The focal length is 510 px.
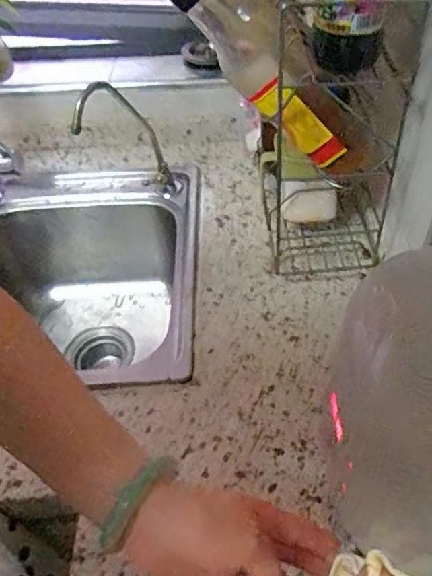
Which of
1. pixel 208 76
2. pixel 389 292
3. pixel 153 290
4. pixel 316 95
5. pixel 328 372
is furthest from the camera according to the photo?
pixel 153 290

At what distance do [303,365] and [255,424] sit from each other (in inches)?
3.54

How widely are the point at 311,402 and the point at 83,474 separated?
10.86 inches

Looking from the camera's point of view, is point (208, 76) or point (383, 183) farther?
point (208, 76)

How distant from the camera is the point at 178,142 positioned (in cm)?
86.3

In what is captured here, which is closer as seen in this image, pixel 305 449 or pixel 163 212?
pixel 305 449

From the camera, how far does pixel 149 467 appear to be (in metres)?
0.351

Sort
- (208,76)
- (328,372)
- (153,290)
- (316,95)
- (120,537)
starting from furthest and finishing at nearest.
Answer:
(153,290)
(208,76)
(328,372)
(316,95)
(120,537)

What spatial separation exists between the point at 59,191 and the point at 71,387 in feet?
1.786

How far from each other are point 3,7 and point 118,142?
0.262m

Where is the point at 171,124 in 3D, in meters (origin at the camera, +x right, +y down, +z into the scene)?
(-0.074, -0.285, 0.868)

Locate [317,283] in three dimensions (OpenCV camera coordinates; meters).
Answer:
(0.136, -0.007, 0.655)

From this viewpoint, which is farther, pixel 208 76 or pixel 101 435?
pixel 208 76

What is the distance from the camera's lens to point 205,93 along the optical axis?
0.814 metres

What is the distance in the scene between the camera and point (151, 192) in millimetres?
802

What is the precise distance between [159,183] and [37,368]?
0.484m

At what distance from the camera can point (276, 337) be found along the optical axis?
1.995 feet

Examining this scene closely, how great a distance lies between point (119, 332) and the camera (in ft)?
2.923

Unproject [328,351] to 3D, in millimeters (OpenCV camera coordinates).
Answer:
(134, 73, 589)

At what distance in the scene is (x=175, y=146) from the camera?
865 mm

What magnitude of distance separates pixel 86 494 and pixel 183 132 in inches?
25.74

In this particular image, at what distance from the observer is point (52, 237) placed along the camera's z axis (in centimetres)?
86.6

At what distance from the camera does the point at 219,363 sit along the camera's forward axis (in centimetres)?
59.2
